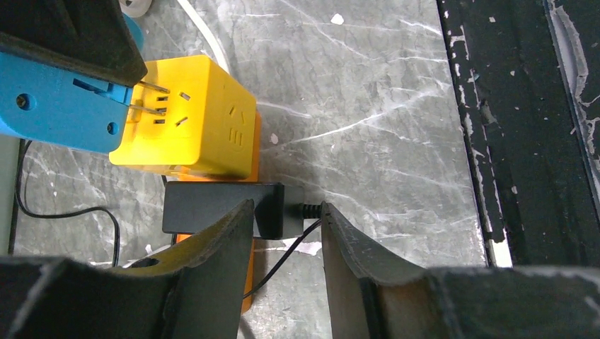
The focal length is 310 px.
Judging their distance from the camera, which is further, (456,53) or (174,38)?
(174,38)

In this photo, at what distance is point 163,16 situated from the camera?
28.6cm

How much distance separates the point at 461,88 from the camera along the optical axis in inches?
8.24

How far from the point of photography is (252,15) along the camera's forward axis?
26.1 centimetres

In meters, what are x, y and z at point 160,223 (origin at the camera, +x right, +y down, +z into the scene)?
(-0.118, 0.044, 0.258)

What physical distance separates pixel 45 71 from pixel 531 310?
0.148 meters

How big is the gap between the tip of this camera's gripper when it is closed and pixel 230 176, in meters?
0.060

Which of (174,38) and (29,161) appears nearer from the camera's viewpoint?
(174,38)

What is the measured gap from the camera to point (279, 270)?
0.227 metres

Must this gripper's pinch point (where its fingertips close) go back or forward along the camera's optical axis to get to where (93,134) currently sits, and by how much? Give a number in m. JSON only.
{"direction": "back", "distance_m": 0.019}

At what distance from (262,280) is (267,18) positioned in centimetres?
21.3

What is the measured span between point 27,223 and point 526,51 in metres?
0.449

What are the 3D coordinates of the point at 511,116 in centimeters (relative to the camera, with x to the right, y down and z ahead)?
(13.9, -3.6, 19.9)

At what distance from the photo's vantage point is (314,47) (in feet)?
0.794

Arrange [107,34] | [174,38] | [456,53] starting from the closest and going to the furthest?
[107,34]
[456,53]
[174,38]

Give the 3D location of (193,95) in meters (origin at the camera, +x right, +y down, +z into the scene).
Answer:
(-0.054, -0.039, 0.156)

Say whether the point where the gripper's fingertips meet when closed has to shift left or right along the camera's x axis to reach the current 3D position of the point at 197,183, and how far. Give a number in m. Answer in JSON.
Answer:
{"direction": "left", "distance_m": 0.050}

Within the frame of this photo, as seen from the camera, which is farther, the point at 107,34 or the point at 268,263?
the point at 268,263

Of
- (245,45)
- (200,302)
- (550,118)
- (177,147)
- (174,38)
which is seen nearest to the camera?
(200,302)

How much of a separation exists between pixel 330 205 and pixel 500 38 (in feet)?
0.582

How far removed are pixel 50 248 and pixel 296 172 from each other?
249 millimetres

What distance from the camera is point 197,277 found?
6.8cm

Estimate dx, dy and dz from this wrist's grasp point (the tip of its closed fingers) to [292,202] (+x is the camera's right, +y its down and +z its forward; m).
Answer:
(0.002, 0.000, 0.020)

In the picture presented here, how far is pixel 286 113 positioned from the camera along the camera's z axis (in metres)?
0.241

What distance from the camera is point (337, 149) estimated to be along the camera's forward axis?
227mm

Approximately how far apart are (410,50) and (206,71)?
14.9cm

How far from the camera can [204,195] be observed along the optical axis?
0.166 m
